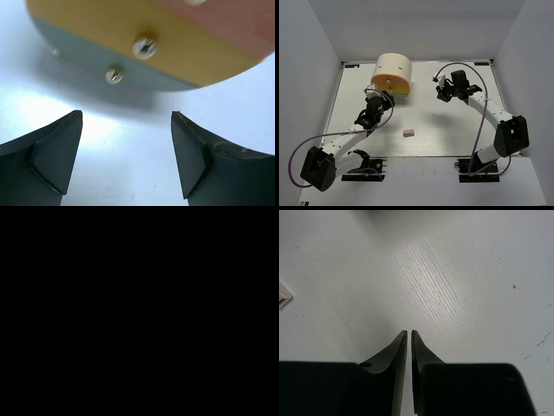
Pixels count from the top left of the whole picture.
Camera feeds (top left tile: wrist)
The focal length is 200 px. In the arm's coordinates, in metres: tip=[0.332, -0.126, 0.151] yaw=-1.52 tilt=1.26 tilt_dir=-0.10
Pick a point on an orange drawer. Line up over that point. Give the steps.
Orange drawer: at (236, 7)
Going straight down, the gripper lands at: (84, 136)
Offset right in the image ≈ 0.046 m
Offset up in the image ≈ 0.062 m
Image right, in the arm's axes = (cos(yaw), sin(yaw)) = (cos(-1.52), sin(-1.52)) = (0.051, -0.999)
Image up, in the arm's axes = (-sin(yaw), cos(yaw)) = (0.999, 0.051)
Move = offset right · image right + offset up · image up = 0.046 · (0.051, -0.999) + 0.062 · (0.999, 0.051) = (0.064, -0.043) m
Target = tip + move = (0.332, -0.126) + (0.064, -0.043) = (0.396, -0.169) m
Distance to move = √(0.064² + (-0.043)²) = 0.077 m
Already lined up (within 0.02 m)? 0.077 ≥ 0.02, so no
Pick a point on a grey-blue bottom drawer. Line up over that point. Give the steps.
Grey-blue bottom drawer: at (77, 56)
Going straight down, the gripper lands at: (84, 136)
Offset right in the image ≈ -0.031 m
Offset up in the image ≈ 0.083 m
Image right, in the arm's axes = (cos(yaw), sin(yaw)) = (cos(-1.52), sin(-1.52)) = (0.051, -0.999)
Image up, in the arm's axes = (-sin(yaw), cos(yaw)) = (0.999, 0.051)
Move = offset right · image right + offset up · image up = -0.031 · (0.051, -0.999) + 0.083 · (0.999, 0.051) = (0.081, 0.035) m
Target = tip + move = (0.332, -0.126) + (0.081, 0.035) = (0.413, -0.091) m
Distance to move = √(0.081² + 0.035²) = 0.088 m
Already lined up (within 0.02 m)? 0.088 ≥ 0.02, so no
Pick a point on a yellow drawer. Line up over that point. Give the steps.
Yellow drawer: at (101, 27)
Going straight down, the gripper lands at: (84, 136)
Offset right in the image ≈ -0.023 m (as if seen from straight overhead; perspective puts the point's pixel right of the landing spot)
Offset up in the image ≈ 0.073 m
Image right, in the arm's axes = (cos(yaw), sin(yaw)) = (cos(-1.52), sin(-1.52)) = (0.051, -0.999)
Image up, in the arm's axes = (-sin(yaw), cos(yaw)) = (0.999, 0.051)
Move = offset right · image right + offset up · image up = -0.023 · (0.051, -0.999) + 0.073 · (0.999, 0.051) = (0.072, 0.027) m
Target = tip + move = (0.332, -0.126) + (0.072, 0.027) = (0.404, -0.099) m
Distance to move = √(0.072² + 0.027²) = 0.077 m
Already lined up (within 0.02 m)? 0.077 ≥ 0.02, so no
